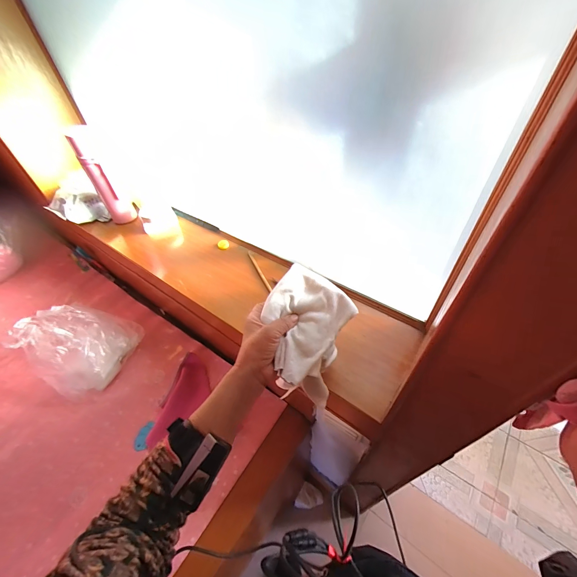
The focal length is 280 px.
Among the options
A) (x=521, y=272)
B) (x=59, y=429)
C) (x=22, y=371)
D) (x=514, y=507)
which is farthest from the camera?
(x=514, y=507)

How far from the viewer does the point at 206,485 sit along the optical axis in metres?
0.298

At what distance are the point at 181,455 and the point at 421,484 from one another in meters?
1.300

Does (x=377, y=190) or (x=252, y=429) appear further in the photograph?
(x=377, y=190)

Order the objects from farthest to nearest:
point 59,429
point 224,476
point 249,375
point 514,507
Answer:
point 514,507 > point 59,429 > point 224,476 > point 249,375

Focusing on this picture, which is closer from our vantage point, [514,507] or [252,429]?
[252,429]

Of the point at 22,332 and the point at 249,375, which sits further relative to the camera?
the point at 22,332

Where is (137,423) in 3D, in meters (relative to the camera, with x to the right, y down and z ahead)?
(-0.386, 0.344, 0.720)

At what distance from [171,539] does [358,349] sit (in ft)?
1.254

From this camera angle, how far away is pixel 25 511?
2.040 ft

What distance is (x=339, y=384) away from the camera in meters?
0.497

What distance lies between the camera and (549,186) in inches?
5.51

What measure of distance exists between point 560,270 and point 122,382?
0.915 metres

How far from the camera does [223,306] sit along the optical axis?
0.638 metres

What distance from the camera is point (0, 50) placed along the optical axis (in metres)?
0.678

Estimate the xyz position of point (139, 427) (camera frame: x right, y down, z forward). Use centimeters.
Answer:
(-38.1, 35.5, 72.3)

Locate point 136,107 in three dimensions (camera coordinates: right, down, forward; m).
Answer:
(-0.559, -0.666, 1.039)

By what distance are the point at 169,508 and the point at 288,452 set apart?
0.391 m

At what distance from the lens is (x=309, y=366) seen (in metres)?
0.389

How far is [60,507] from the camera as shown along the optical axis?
0.633m

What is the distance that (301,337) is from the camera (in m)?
0.407

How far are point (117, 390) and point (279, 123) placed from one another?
132.1cm

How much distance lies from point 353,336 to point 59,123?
1.016 m
